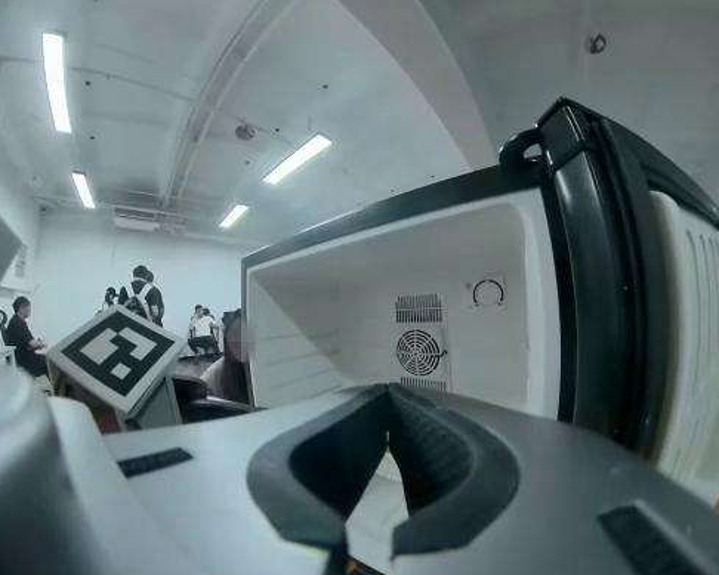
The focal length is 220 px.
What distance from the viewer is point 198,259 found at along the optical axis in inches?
170.79

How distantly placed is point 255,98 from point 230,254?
3.529m

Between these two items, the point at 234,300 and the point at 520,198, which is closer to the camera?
the point at 520,198

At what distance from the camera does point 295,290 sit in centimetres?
37.9

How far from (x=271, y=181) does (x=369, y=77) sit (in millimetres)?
1728

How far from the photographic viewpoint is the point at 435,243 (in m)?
0.189

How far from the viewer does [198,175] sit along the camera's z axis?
3.236 m

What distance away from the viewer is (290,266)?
276 millimetres

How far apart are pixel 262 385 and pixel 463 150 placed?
1.718 m

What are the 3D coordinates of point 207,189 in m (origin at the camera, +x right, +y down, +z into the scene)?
(-2.946, -1.811, 3.709)

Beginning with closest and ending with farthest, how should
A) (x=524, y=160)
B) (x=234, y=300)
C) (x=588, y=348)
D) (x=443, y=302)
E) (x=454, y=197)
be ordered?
(x=588, y=348)
(x=524, y=160)
(x=454, y=197)
(x=443, y=302)
(x=234, y=300)

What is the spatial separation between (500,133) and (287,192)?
3.938 m

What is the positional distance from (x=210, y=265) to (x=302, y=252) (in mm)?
5346

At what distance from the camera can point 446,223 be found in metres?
0.146

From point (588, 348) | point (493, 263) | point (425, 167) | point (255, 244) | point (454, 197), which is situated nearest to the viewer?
point (588, 348)

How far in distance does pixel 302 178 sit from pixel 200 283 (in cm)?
304.1

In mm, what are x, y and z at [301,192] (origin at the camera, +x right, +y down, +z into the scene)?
(-1230, -1924, 4344)

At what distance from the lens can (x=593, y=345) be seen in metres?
0.062

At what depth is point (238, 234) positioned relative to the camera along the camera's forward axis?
521.5cm

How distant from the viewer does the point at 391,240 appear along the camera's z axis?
181 mm

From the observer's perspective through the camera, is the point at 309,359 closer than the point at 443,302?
No

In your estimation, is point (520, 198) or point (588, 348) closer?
point (588, 348)

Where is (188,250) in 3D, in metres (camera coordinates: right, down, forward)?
(-3.653, -0.739, 4.205)
